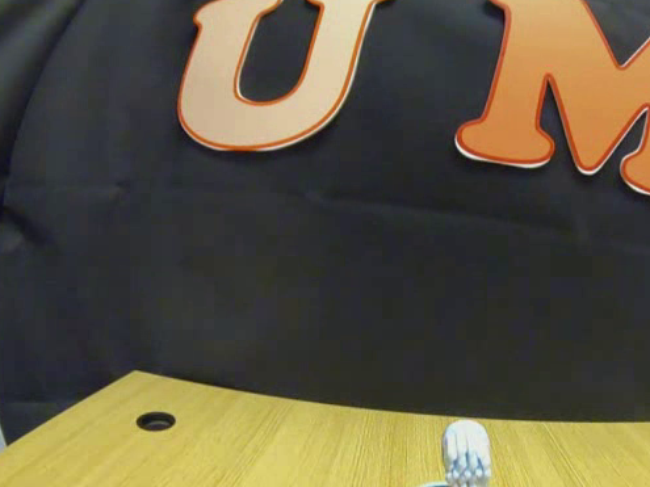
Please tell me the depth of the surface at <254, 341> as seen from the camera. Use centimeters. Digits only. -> 65
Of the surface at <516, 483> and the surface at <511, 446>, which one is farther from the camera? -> surface at <511, 446>
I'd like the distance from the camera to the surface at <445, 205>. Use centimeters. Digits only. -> 57
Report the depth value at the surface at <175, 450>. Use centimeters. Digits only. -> 46
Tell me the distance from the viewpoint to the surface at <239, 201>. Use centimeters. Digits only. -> 63
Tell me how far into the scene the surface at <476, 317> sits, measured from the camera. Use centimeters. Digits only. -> 57
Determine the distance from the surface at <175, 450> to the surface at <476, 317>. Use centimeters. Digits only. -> 47
